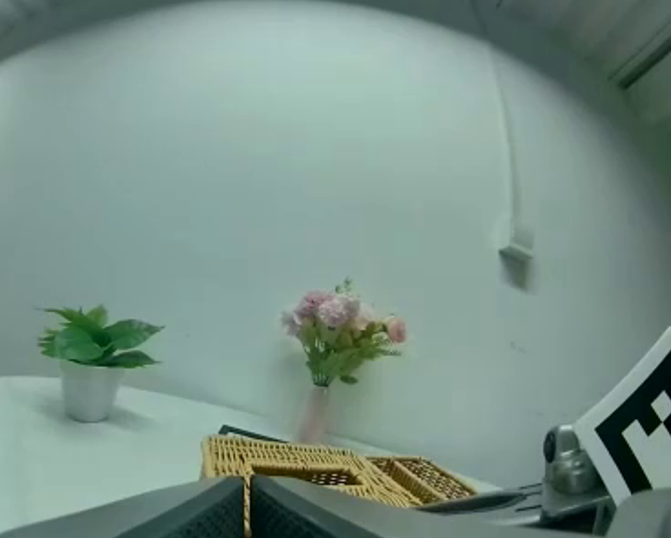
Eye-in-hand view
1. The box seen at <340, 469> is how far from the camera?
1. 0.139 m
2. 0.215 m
2
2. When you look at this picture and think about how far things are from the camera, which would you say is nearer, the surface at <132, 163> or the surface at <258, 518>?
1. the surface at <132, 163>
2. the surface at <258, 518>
2
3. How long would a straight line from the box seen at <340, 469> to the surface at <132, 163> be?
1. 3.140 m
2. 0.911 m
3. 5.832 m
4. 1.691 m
2
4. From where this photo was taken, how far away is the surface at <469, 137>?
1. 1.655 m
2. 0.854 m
2
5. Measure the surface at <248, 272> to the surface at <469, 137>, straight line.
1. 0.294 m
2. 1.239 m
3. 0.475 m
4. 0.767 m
4
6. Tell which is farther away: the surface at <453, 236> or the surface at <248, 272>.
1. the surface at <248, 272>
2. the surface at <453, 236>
2
